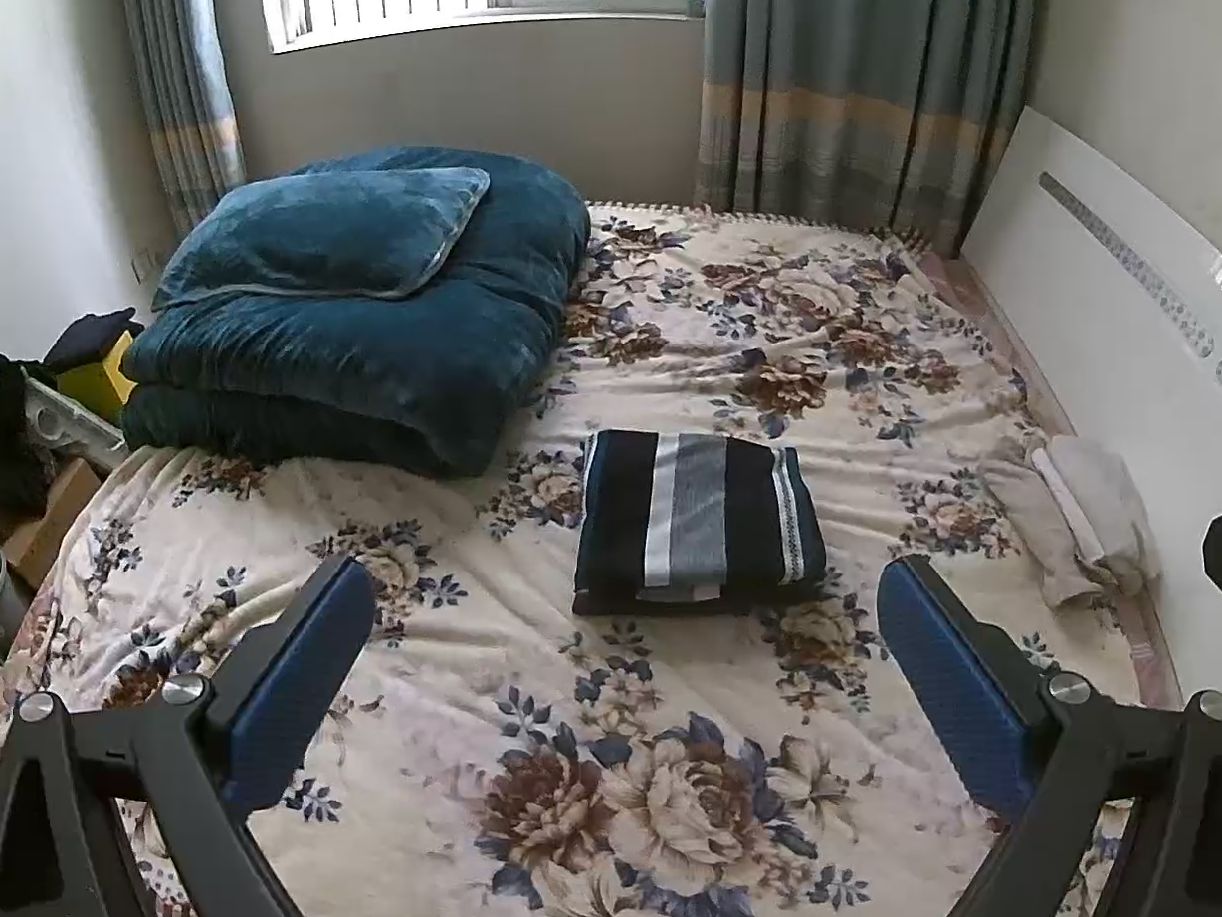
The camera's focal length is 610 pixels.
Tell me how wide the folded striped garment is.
To fit around the folded striped garment, the fingers should spread 28.2 cm.
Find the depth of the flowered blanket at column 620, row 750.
The flowered blanket appears at a camera distance of 56.1 cm.
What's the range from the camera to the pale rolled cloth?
The pale rolled cloth appears at a camera distance of 68.6 cm.
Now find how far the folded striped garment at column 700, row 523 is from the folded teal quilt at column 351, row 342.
The distance separating the folded teal quilt and the folded striped garment is roughly 51.1 cm.
